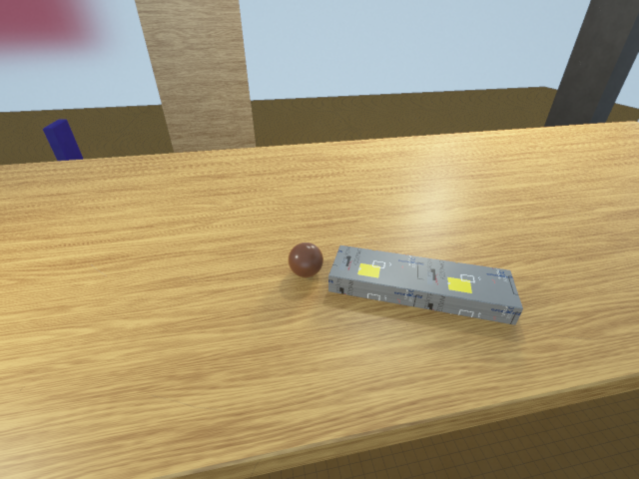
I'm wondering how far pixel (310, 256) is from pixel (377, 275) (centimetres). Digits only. 8.0
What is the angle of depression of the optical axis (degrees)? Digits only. 34
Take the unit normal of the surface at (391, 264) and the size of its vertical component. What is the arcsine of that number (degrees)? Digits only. 90
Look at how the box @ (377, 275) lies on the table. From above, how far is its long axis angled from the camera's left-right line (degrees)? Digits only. 15
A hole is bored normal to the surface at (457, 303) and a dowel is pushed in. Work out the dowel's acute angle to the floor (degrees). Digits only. 0
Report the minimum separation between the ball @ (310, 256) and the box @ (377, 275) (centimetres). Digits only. 1.3
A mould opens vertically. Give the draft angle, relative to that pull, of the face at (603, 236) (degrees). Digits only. 90
